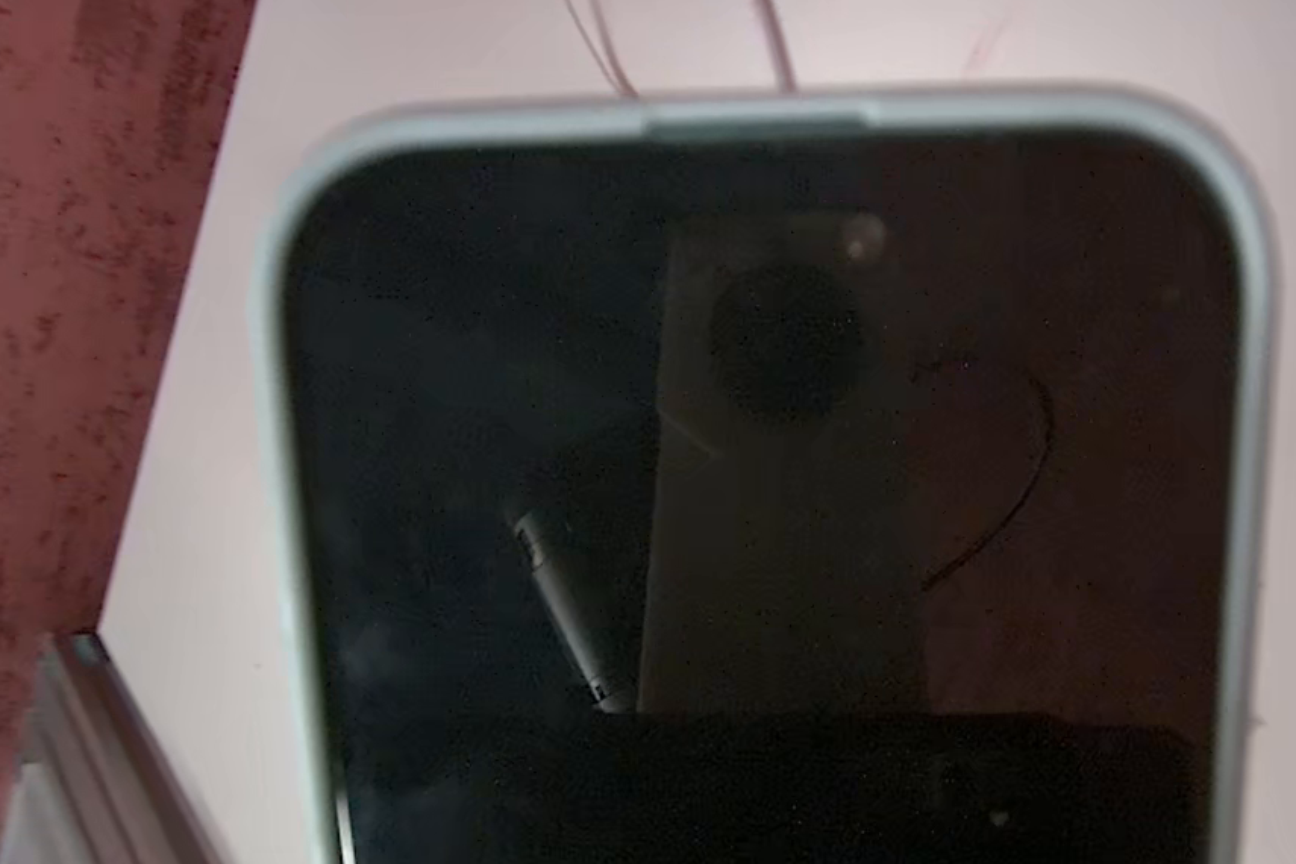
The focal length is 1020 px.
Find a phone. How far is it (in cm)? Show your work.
Location: (770, 411)
Opposite edges: (296, 795), (1237, 795)
Size in pixels = 1237 - 296 = 941 px
Real size ≈ 7.1 cm
Depth = focal length · real size / size in pixels = 1020 · 7.1 / 941 = 7.7 cm
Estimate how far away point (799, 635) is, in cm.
7.5
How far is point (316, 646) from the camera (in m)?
0.075
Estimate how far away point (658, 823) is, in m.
0.078
